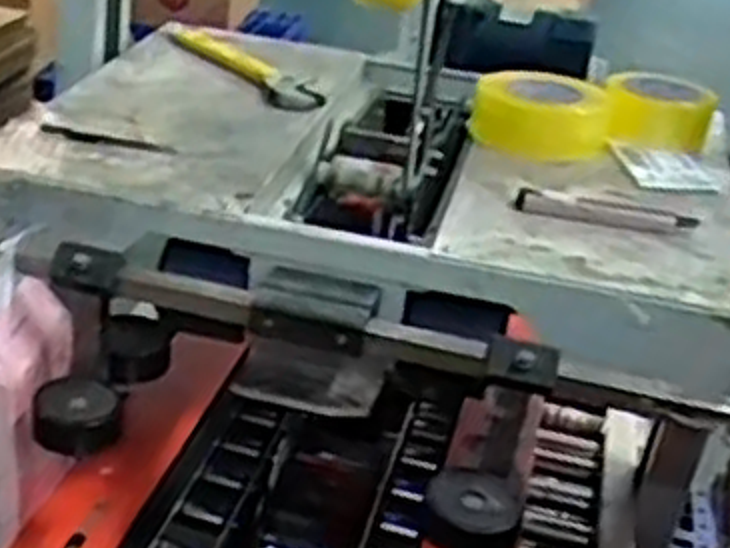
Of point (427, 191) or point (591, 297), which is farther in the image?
point (427, 191)

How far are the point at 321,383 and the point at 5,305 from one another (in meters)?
0.273

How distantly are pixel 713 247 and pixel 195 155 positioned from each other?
463 millimetres

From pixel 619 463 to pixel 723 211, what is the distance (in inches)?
18.47

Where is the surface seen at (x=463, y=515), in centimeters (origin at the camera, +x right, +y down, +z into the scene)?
(7.4, 18.4, 90.9)

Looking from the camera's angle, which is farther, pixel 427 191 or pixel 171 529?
pixel 171 529

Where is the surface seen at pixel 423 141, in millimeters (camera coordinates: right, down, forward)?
(54, -125, 1126)

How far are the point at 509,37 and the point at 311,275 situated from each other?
22.16 inches

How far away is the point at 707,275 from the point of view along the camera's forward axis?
3.268ft

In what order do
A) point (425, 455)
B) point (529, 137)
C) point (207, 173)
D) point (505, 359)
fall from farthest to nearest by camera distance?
1. point (425, 455)
2. point (529, 137)
3. point (207, 173)
4. point (505, 359)

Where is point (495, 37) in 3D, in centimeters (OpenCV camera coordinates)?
(15.2, -27.9, 141.8)

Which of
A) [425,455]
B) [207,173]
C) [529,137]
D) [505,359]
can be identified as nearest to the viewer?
[505,359]

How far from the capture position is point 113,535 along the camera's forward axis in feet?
3.535

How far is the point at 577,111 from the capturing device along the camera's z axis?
1.191 metres

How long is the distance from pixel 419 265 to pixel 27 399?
0.345 m

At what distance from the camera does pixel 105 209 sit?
39.08 inches

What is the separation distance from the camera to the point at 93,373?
103.2cm

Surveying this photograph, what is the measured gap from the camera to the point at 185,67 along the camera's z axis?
4.145 feet

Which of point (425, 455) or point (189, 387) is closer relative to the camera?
point (189, 387)

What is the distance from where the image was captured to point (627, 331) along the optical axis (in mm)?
963

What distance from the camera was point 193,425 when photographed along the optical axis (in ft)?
3.947

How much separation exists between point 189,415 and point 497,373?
412mm

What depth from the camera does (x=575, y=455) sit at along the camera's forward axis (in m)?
1.481
